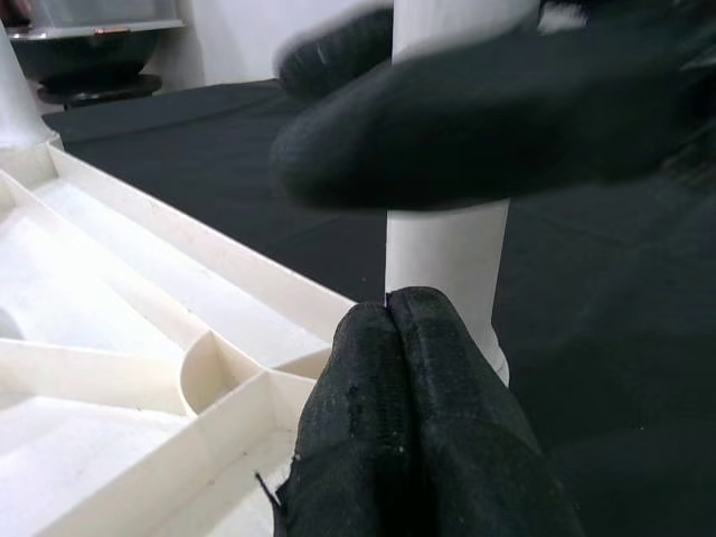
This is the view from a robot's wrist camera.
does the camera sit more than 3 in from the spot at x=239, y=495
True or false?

true

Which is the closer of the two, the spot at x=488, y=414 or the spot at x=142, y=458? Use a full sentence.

Comparing how far the spot at x=488, y=414 and the spot at x=142, y=458 are from the camera, the nearer is the spot at x=488, y=414.

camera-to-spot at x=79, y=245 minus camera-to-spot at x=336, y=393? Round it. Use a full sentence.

From the camera, the spot at x=79, y=245 is more distant than the spot at x=336, y=393 by 8 in.

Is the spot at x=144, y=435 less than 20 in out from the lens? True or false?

true

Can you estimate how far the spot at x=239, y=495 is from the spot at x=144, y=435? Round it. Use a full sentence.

The distance of the spot at x=144, y=435 from the spot at x=239, y=495 is about 2 in.

